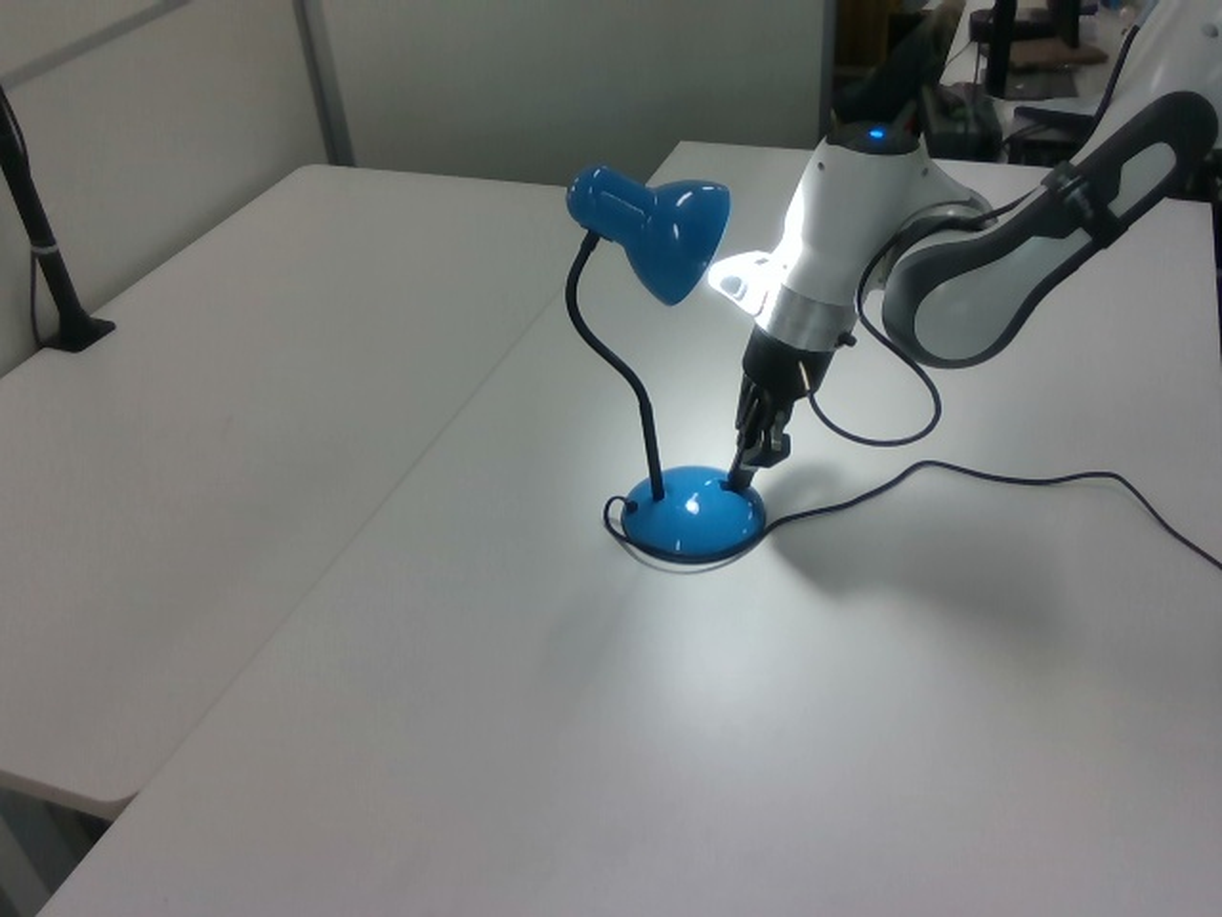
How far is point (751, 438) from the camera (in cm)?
106.8
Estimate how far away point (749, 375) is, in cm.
102.1
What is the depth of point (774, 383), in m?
1.007
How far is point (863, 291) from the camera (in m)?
0.959
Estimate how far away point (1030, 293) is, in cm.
84.2
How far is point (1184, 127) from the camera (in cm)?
78.4
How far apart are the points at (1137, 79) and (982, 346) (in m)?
0.207
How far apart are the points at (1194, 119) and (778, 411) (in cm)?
39.1
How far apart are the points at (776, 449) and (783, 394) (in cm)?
4.9
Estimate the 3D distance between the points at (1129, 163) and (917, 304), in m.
0.167
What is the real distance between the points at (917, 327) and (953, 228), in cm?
8.6
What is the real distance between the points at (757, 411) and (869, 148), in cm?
26.1
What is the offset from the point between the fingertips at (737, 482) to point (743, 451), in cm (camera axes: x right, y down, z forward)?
0.1, -2.9, -4.2
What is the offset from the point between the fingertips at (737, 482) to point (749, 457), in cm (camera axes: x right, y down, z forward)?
0.3, -2.4, -6.7
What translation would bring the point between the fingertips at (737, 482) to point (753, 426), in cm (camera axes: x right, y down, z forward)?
0.7, -5.2, -6.4
